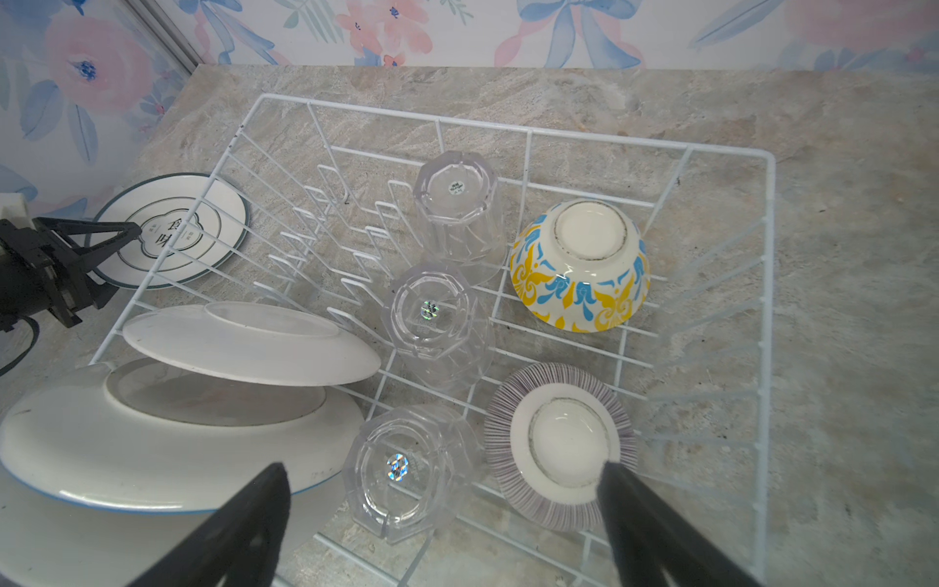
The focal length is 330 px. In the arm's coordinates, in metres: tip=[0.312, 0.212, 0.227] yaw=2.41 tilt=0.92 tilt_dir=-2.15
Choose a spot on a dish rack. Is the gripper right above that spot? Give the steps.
Dish rack: pixel (301, 192)
Spot straight below the gripper: (486, 465)
Gap right in the picture ≈ -0.232 m
Gap up in the picture ≈ 0.313 m
Picture right, in the arm's axes = (cos(yaw), sin(yaw)) = (cos(2.41), sin(2.41)) = (-0.744, 0.668)
Picture up, in the arm's axes = (-sin(yaw), cos(yaw)) = (-0.668, -0.744)
Move = gap right × picture right + gap up × picture up = -0.232 × (-0.744, 0.668) + 0.313 × (-0.668, -0.744) = (-0.036, -0.388) m
New position = tip + move = (0.312, 0.212) + (-0.036, -0.388) = (0.276, -0.176) m
Distance to move = √((-0.036)² + (-0.388)²) = 0.390 m
Lined up (within 0.02 m)? 0.390 ≥ 0.02, so no
